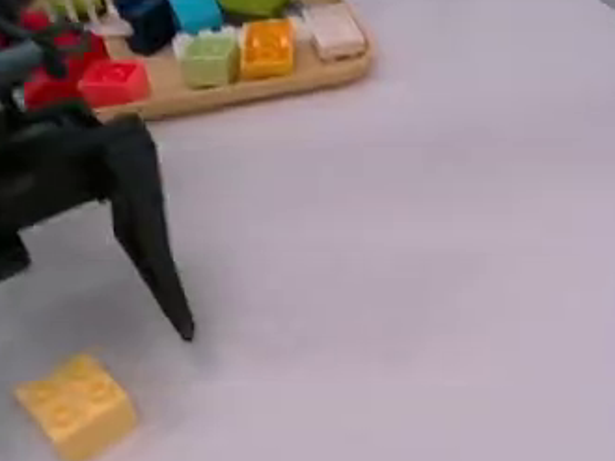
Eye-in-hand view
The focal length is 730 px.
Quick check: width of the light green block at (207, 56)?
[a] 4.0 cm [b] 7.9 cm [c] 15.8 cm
a
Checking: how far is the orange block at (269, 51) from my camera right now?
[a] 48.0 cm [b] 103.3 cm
a
